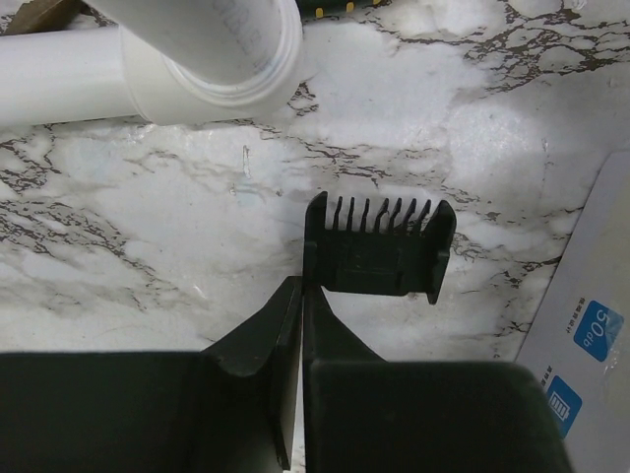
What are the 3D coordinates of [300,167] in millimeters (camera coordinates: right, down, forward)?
(-6, -27, 142)

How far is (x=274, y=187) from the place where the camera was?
144 mm

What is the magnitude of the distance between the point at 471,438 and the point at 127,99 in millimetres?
121

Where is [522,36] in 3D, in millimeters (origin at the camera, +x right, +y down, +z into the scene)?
(70, -70, 131)

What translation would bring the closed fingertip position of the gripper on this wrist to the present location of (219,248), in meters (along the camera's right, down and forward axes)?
(-0.032, -0.016, 0.000)

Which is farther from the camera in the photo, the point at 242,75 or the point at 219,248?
the point at 219,248

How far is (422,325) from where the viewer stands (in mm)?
156

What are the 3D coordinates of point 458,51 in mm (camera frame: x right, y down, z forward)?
(49, -65, 132)

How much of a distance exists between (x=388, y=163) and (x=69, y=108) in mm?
106

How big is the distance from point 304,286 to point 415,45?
91 millimetres

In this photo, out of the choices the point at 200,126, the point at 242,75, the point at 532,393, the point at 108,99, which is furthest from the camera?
the point at 200,126

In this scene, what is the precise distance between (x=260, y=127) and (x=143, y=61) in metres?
0.046

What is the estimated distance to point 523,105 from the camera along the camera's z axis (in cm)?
13.6

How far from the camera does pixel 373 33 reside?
0.131 metres

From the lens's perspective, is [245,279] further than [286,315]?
Yes

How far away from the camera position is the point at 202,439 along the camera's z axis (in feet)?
0.124

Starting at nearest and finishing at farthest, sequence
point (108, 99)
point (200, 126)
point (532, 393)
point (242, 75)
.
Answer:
point (532, 393) < point (242, 75) < point (108, 99) < point (200, 126)

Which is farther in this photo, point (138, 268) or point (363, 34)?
point (138, 268)

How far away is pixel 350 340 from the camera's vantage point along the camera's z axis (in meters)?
0.086

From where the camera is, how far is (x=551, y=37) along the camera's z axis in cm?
13.1

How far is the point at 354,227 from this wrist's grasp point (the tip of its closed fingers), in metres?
0.032

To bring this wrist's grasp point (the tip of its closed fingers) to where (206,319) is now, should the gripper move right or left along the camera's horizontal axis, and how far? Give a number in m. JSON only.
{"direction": "left", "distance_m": 0.039}

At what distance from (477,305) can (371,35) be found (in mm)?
109

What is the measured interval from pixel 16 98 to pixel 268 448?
12.2 centimetres

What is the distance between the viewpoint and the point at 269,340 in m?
0.085

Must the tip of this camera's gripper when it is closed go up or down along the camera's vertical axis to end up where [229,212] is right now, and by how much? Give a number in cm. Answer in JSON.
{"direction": "up", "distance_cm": 3.0}

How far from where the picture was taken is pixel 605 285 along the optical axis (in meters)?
0.123
